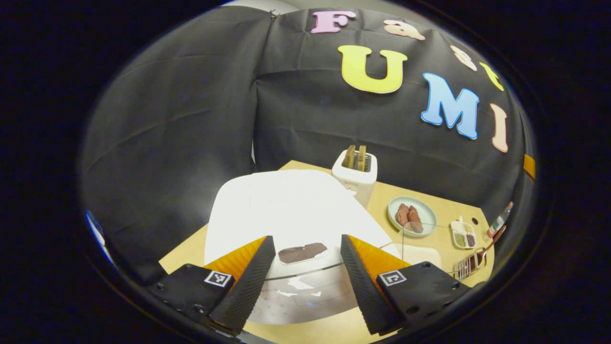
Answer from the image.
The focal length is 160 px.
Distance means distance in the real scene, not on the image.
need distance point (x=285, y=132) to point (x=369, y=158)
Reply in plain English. Roughly 53.7 cm.
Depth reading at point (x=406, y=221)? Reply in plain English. Estimated at 45.2 cm.
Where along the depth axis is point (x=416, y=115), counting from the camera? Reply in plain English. Approximately 54.0 cm.
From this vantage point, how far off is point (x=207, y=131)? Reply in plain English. Its depth is about 64.6 cm.
